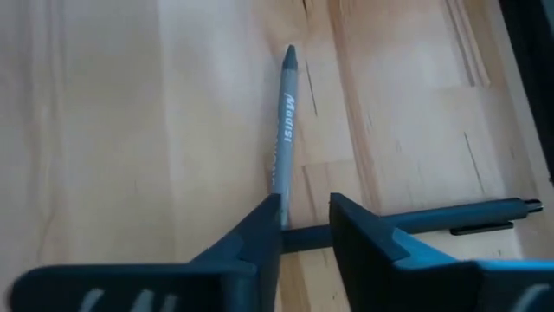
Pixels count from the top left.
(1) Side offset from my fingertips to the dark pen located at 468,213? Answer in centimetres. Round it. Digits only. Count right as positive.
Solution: +8
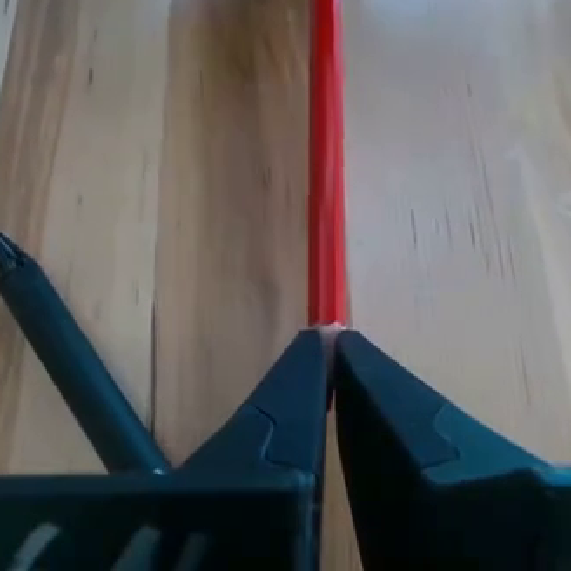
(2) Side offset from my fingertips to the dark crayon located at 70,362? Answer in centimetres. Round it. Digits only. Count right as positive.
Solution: -5
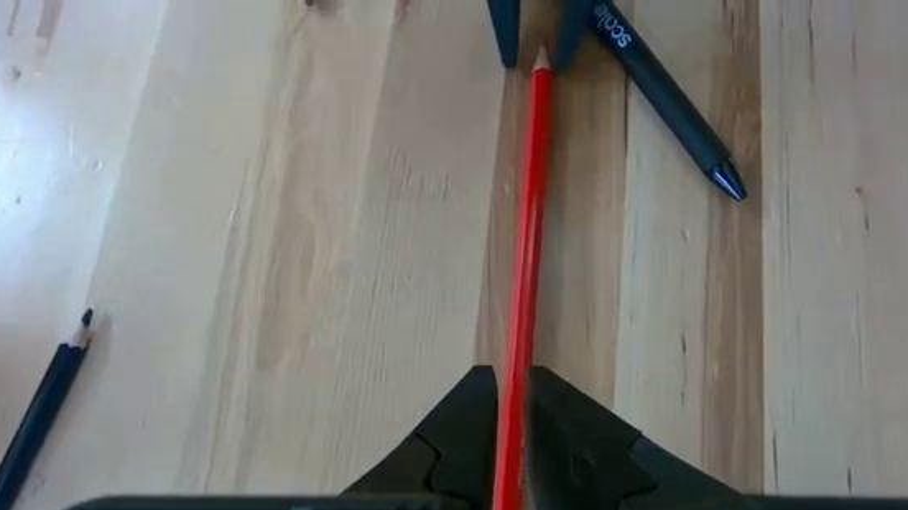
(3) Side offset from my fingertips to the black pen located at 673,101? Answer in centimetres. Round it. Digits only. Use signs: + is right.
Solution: +6
